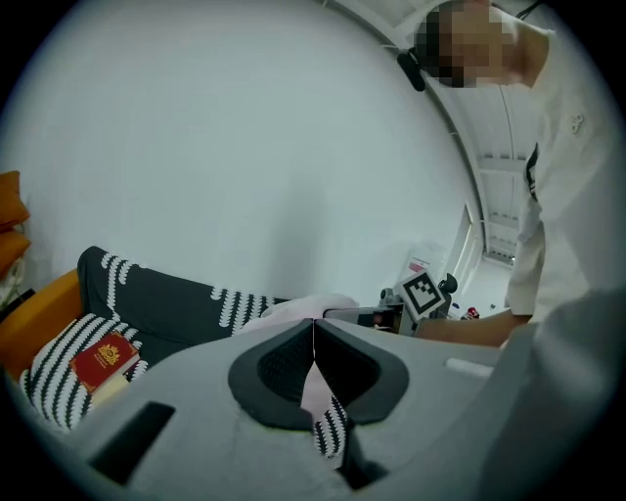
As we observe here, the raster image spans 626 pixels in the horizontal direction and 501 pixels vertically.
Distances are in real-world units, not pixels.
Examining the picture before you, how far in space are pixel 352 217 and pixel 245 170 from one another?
0.613 metres

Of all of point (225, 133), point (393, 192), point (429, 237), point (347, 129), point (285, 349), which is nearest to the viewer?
point (285, 349)

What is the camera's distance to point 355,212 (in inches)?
33.02

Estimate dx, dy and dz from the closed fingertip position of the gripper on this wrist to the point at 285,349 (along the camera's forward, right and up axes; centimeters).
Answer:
(-3.7, -2.4, -0.3)

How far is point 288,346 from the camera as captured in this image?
2.94 inches

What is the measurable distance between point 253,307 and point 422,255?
128.8 cm

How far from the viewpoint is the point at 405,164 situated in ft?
3.006

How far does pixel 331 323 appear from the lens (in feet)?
0.317

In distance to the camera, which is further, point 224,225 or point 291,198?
point 291,198

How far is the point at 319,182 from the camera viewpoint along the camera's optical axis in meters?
0.705

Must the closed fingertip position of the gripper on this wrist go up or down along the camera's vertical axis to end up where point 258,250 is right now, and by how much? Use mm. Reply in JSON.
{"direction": "up", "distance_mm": 43}

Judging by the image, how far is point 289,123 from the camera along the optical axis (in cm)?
56.7

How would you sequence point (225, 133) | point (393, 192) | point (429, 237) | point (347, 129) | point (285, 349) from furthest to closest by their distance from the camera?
point (429, 237), point (393, 192), point (347, 129), point (225, 133), point (285, 349)

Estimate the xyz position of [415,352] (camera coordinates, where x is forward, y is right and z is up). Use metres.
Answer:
(0.055, 0.050, -0.051)

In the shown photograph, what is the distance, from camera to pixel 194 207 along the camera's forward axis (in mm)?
511

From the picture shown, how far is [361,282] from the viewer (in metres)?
1.013

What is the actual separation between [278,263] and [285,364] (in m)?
0.677

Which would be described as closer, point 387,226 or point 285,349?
point 285,349

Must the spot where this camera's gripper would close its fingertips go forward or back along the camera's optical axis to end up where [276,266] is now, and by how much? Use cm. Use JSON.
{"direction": "forward", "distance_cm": 61.8}

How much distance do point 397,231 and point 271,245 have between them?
3.035ft

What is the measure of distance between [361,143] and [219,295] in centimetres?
111.5

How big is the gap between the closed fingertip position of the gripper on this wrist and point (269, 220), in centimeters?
61.6

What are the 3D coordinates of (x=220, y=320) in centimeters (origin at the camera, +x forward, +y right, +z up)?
(59.2, -43.9, -34.1)

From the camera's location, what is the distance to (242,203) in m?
0.591

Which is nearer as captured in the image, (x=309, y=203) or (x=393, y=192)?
(x=309, y=203)

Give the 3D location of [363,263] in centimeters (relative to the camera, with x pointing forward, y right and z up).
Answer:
(97.2, 34.1, -10.2)

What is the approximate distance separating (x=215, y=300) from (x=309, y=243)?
54.2cm
